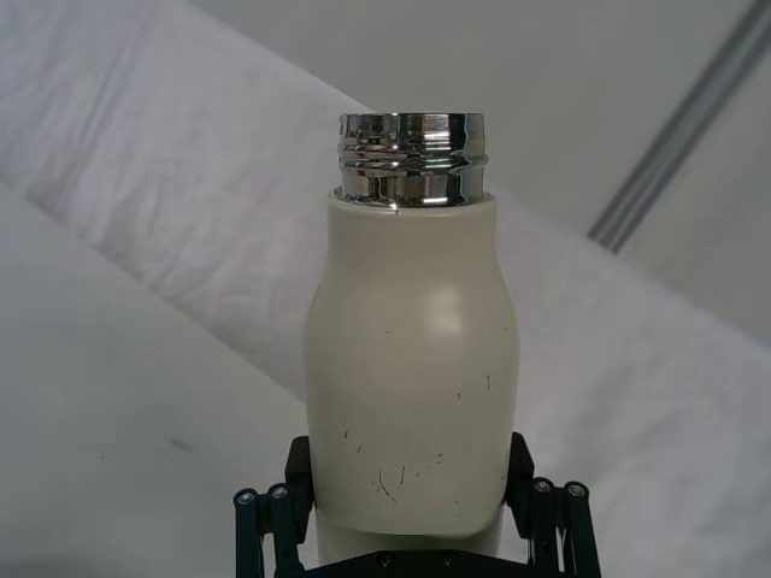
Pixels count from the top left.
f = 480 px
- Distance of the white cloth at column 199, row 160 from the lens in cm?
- 58.1 centimetres
